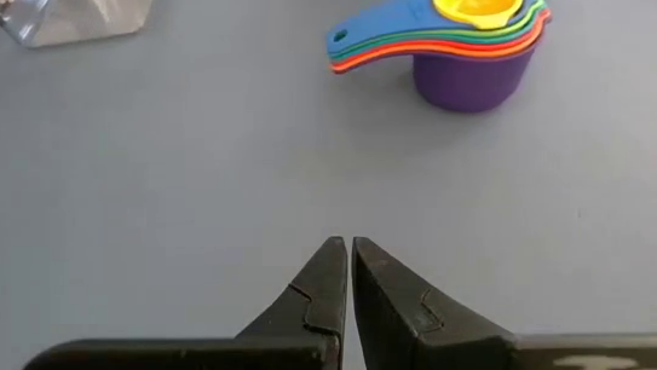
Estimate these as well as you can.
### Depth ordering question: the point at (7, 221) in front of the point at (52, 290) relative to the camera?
no

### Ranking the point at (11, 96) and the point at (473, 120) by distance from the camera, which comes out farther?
the point at (11, 96)

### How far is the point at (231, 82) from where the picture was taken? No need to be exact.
330 millimeters

